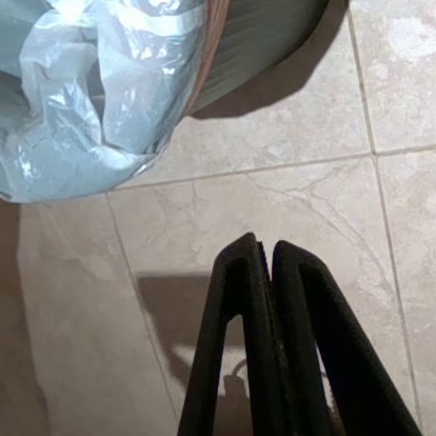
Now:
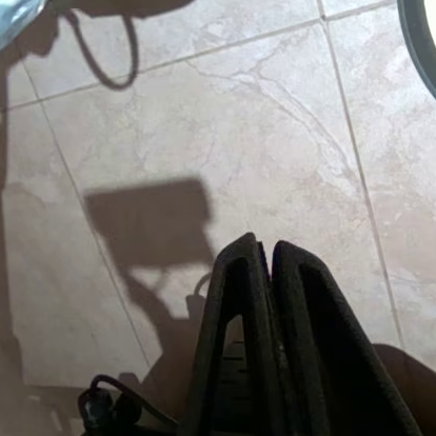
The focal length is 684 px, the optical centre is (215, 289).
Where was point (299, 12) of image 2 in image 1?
[352, 145]
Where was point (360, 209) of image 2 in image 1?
[393, 316]
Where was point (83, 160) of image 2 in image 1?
[140, 247]
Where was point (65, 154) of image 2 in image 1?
[124, 239]
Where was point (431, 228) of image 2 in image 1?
out of view
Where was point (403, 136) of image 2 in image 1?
out of view
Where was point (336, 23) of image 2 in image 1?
[384, 159]
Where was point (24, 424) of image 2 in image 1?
out of view
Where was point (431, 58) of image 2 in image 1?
out of view
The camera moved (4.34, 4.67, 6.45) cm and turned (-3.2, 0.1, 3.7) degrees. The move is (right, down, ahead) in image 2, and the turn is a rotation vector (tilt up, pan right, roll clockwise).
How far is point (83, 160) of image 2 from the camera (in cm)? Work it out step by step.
In image 1: (140, 247)
Lens distortion: small
Without the rotation = (140, 247) rotated by (3.2, -0.1, -3.7) degrees = (135, 214)
Parallax in y = 214 - 160 = 54 px
Pixels from centre = 214 - 289 = -75 px
Depth = (focal length * move down - pixels from centre * move ahead) / parallax = (684 * 4.67 - (-75) * 6.45) / 54 = (3194.28 - (-483.75)) / 54 = 3678.03 / 54 = 68.1 cm
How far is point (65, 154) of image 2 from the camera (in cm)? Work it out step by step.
In image 1: (124, 239)
Lens distortion: small
Without the rotation = (124, 239) rotated by (3.2, -0.1, -3.7) degrees = (118, 206)
Parallax in x = 118 - 65 = 53 px
Pixels from centre = 118 - 215 = -97 px
Depth = (focal length * move right - pixels from centre * move ahead) / parallax = (684 * 4.34 - (-97) * 6.45) / 53 = (2968.56 - (-625.65)) / 53 = 3594.21 / 53 = 67.8 cm
